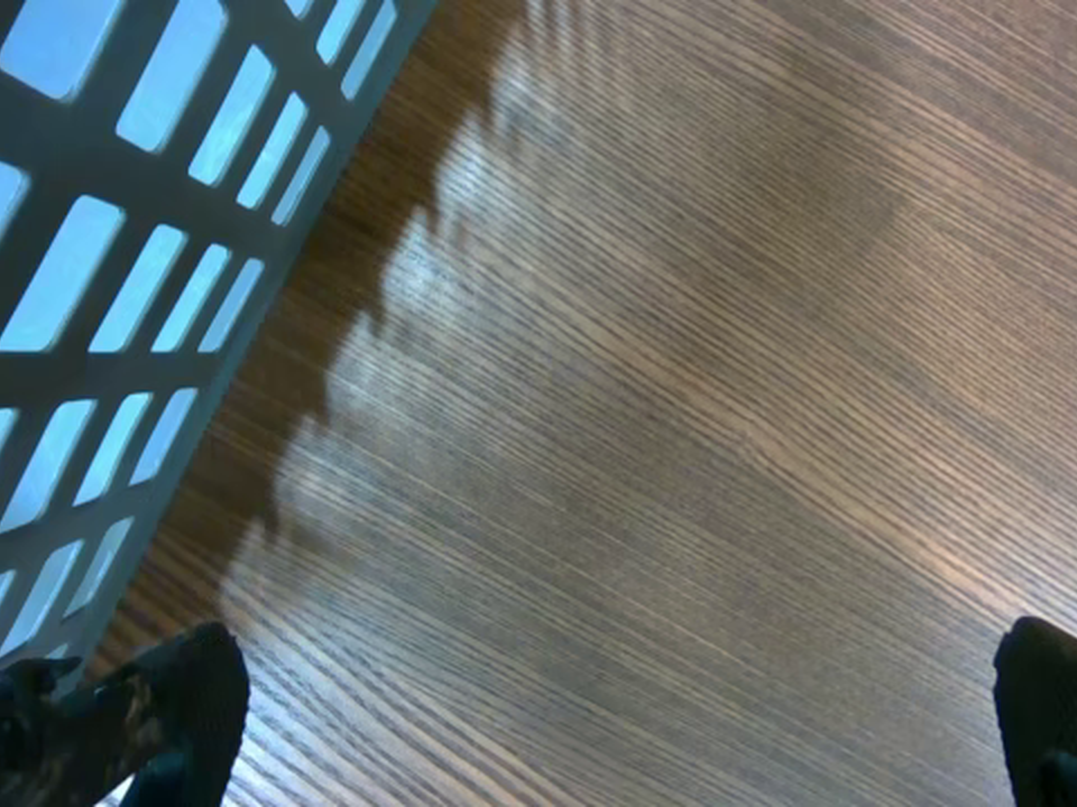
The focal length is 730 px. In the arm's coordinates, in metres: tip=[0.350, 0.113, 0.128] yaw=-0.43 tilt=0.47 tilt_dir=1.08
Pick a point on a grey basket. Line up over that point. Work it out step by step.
Grey basket: pixel (137, 126)
Where the gripper would land: (607, 516)
Offset right in the picture ≈ -0.088 m
Offset up in the picture ≈ 0.083 m
Picture right, in the arm's axes = (cos(yaw), sin(yaw)) = (cos(-0.43), sin(-0.43)) = (0.909, -0.417)
Picture up, in the arm's axes = (-sin(yaw), cos(yaw)) = (0.417, 0.909)
Move = offset right × picture right + offset up × picture up = -0.088 × (0.909, -0.417) + 0.083 × (0.417, 0.909) = (-0.045, 0.112) m
Goal = tip + move = (0.350, 0.113) + (-0.045, 0.112) = (0.305, 0.225) m
Distance to move = √((-0.045)² + 0.112²) = 0.121 m
Lined up before moving (within 0.02 m)? 0.121 ≥ 0.02, so no
